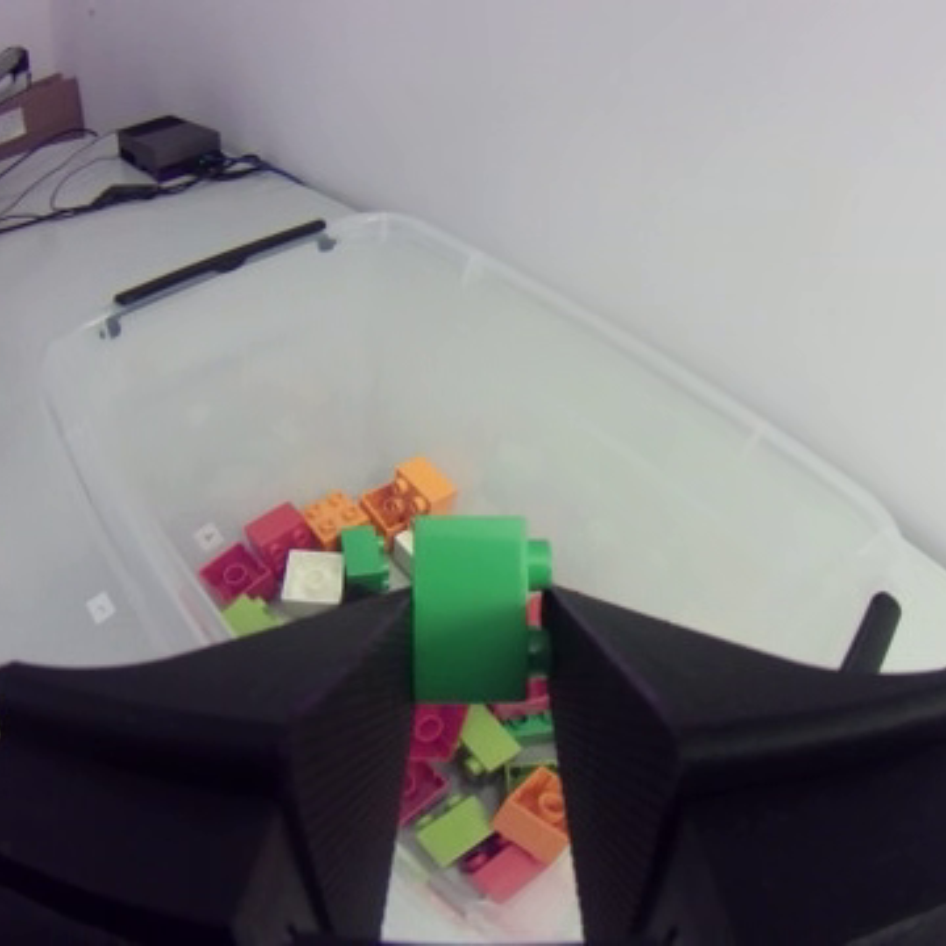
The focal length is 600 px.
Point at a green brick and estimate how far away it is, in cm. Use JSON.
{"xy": [474, 592], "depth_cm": 10.0}
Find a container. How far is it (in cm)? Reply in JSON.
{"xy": [461, 290], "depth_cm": 26.6}
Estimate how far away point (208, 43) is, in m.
0.764
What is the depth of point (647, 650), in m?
0.065
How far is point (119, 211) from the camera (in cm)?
67.9
